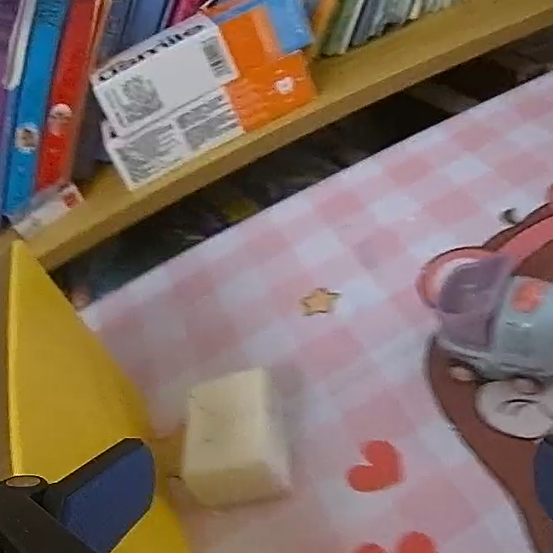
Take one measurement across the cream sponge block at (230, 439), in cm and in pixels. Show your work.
True span ≈ 6.0 cm
Edges: (221, 375), (240, 505)
Span in pixels = √((240 − 221)² + (505 − 375)²) = 131 px
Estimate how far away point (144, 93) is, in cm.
38.5
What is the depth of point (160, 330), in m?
0.375
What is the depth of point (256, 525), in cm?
26.3
